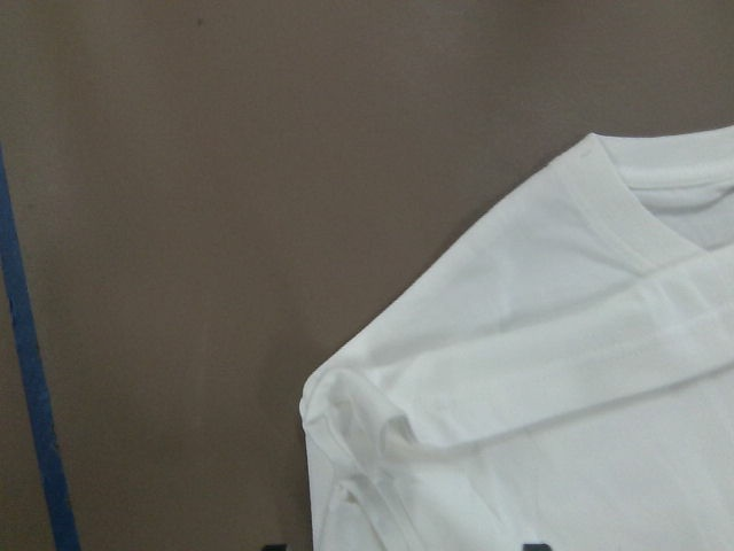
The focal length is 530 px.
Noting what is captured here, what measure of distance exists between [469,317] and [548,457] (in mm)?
67

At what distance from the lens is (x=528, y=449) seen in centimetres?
22.6

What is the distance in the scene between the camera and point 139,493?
22.7cm

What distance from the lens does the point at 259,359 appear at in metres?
0.239

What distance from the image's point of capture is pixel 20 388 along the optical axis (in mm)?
240

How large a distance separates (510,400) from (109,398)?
17.7cm

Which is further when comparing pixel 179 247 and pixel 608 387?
pixel 179 247

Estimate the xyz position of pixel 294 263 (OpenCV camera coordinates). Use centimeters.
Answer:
(-3.4, -0.7, 25.0)

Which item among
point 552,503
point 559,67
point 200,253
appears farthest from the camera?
point 559,67

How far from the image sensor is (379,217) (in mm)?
255

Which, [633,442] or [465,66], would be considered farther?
[465,66]

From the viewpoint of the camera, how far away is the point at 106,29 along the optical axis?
0.288 metres

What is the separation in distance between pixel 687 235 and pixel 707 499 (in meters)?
0.116

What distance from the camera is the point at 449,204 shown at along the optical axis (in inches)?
10.08

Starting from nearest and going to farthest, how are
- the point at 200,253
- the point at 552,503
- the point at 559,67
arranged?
the point at 552,503 → the point at 200,253 → the point at 559,67

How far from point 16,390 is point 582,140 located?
0.951ft

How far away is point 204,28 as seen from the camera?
0.286 meters

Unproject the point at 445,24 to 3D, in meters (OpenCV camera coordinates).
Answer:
(0.041, -0.134, 0.282)

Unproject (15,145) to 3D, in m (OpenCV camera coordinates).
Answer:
(-0.180, -0.068, 0.271)

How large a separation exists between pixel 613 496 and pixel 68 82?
12.94 inches

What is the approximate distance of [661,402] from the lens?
0.230 meters

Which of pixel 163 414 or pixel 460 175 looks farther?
pixel 460 175

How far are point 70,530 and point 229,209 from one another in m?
0.156
